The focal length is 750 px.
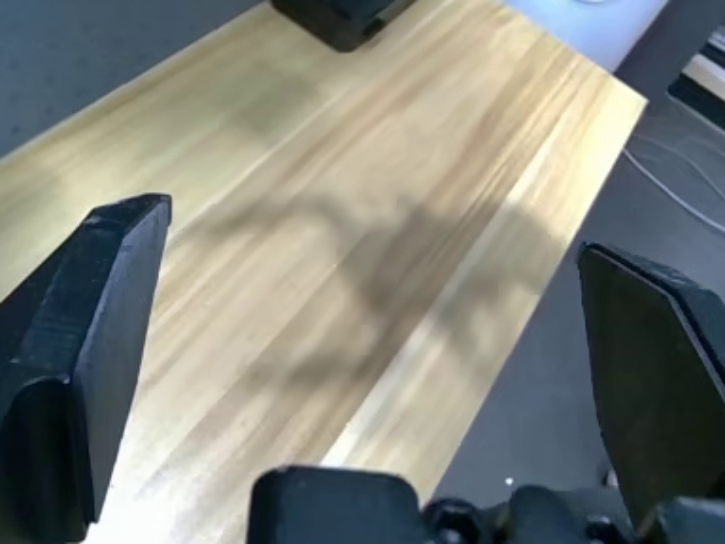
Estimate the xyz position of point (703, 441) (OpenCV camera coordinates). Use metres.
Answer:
(0.041, 0.020, 0.093)

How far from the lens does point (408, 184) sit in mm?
507

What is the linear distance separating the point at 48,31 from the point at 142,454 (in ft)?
0.670

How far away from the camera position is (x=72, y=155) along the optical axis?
1.393ft

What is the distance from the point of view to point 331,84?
537 mm

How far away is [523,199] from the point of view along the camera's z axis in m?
0.541

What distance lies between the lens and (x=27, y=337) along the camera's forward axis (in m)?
0.084

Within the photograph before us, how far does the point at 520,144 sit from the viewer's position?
0.579 metres

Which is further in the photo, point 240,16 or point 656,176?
point 656,176

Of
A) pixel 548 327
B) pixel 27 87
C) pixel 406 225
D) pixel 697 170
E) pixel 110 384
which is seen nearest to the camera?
pixel 110 384

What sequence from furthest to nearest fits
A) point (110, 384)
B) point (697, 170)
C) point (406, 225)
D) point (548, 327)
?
point (697, 170) > point (548, 327) > point (406, 225) > point (110, 384)

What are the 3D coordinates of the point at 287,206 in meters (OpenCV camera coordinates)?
(-0.047, -0.041, 0.461)

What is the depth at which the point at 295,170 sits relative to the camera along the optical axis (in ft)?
1.571

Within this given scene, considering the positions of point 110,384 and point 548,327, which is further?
point 548,327

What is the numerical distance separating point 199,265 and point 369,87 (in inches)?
8.31

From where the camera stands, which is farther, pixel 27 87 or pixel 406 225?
pixel 406 225

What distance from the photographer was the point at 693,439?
0.096 m

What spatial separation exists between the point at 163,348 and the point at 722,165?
5.744 feet

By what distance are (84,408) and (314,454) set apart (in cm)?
29.7

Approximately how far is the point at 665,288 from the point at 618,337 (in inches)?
0.49

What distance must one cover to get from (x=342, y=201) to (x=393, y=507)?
1.371 ft

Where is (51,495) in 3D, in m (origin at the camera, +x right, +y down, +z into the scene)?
(-0.036, 0.026, 0.088)

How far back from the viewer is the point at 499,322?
0.462 meters
